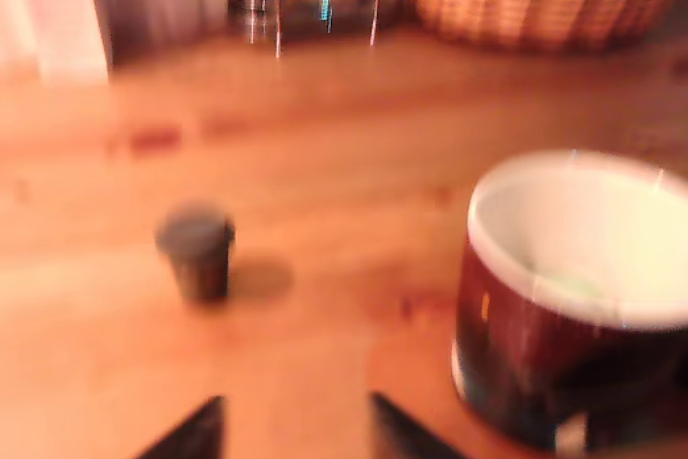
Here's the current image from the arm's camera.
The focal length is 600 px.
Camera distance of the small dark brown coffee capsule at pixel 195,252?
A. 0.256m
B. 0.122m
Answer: A
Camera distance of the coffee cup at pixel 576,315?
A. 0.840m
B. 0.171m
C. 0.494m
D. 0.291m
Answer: B
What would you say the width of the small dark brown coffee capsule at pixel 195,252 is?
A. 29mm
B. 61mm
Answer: A
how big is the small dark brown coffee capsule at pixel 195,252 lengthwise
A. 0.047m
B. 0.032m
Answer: A
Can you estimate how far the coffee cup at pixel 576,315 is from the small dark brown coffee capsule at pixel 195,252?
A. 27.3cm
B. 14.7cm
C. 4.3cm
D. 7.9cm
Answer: B
